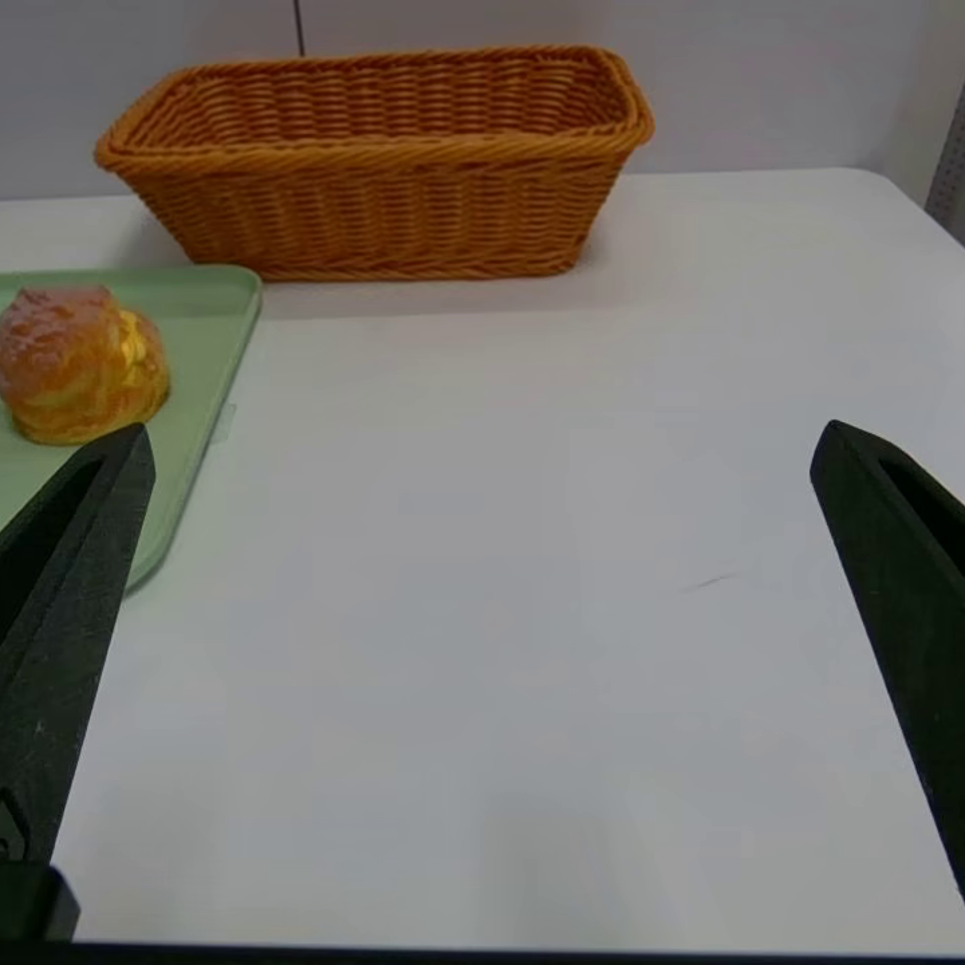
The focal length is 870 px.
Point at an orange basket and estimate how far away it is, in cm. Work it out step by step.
Pixel: (389, 165)
Edge pixels: (127, 182), (628, 155)
Size in the image = sqrt((628 - 127)^2 + (182 - 155)^2) = 502 px
Physical size ≈ 25.4 cm
Distance from the camera = focal length * physical size / size in the image = 870 * 25.4 / 502 = 44.0 cm
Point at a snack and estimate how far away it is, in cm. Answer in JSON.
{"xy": [79, 357], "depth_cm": 36.0}
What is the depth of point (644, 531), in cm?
32.4
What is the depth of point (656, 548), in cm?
31.5
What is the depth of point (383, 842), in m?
0.233
